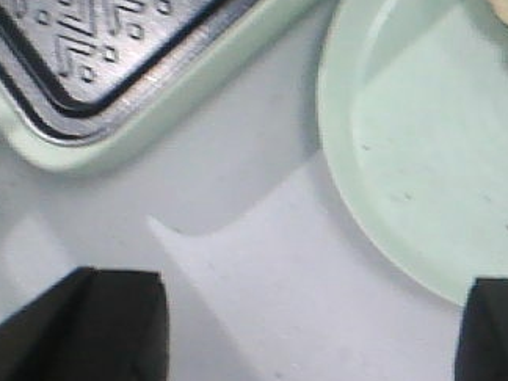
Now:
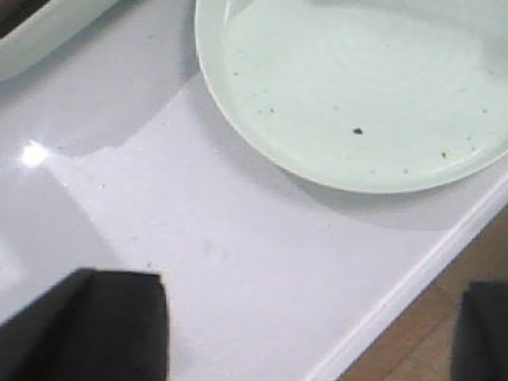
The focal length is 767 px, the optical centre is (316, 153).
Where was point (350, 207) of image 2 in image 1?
hidden
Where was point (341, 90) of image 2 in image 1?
[496, 175]
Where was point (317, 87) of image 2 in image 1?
[467, 170]
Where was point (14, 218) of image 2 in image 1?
hidden
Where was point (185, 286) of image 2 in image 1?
out of view
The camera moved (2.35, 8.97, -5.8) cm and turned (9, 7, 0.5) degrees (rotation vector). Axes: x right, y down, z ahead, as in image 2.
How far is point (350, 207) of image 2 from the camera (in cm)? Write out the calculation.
Match in image 1: hidden, so can't triangulate
Depth ≈ 36.1 cm
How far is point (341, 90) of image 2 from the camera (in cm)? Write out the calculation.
Match in image 1: (496, 175)
Lens distortion: small
Without the rotation = (496, 175) rotated by (-9, -7, -0.5) degrees = (402, 294)
Disparity in y = 294 - 90 = 204 px
Pixels from centre = 294 - 153 = 141 px
Depth = (focal length · move down - pixels from centre · move ahead) / disparity = (767 · 8.97 - 141 · (-5.8)) / 204 = (6879.99 - (-817.8)) / 204 = 7697.79 / 204 = 37.7 cm
